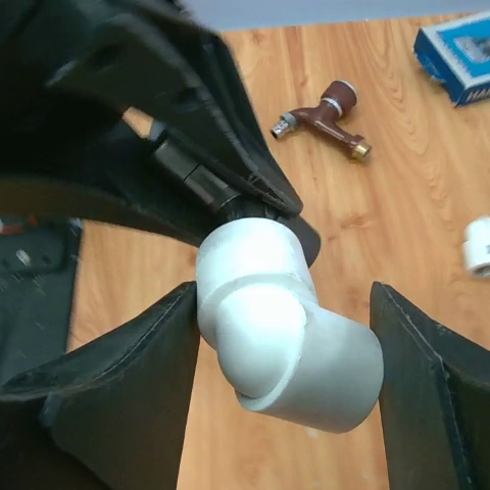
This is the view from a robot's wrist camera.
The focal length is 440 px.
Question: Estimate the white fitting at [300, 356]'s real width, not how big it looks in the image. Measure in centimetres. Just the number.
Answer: 3.1

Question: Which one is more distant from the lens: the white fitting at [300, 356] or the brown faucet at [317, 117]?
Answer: brown faucet

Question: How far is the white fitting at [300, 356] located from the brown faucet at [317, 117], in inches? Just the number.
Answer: 16.8

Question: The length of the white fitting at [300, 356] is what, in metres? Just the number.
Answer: 0.072

